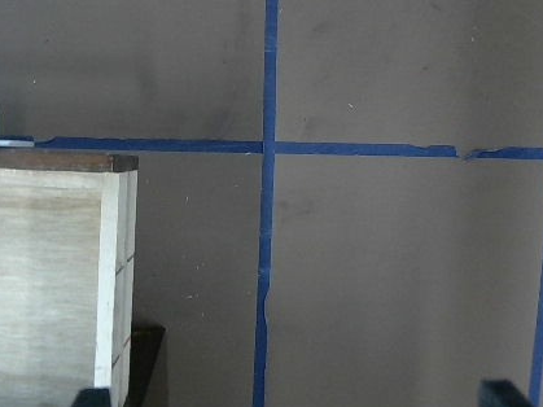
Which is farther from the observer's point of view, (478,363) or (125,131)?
(478,363)

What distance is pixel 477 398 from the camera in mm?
538

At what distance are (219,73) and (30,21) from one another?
0.506ft

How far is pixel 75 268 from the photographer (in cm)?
37.2

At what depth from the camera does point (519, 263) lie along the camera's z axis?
0.519 meters

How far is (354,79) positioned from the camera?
0.485 metres

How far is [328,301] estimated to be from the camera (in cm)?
51.5

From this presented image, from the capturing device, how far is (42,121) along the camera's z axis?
1.558ft

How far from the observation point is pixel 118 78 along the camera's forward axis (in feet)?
1.552

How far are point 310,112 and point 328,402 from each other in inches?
9.85

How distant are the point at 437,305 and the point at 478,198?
0.316 feet

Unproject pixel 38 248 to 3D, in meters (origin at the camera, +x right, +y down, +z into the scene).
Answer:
(-0.145, 0.028, 0.370)

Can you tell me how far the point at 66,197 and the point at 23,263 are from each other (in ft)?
0.161

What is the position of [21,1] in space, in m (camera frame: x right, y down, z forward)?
(-0.196, -0.158, 0.458)

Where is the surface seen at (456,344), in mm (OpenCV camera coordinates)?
(158, 120, 528)

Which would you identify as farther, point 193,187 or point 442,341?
point 442,341

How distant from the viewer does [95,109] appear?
0.476 meters

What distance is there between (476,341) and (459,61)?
0.237 metres

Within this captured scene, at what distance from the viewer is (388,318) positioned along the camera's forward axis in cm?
52.1

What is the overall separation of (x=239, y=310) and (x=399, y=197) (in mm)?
164

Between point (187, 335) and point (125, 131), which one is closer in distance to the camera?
point (125, 131)
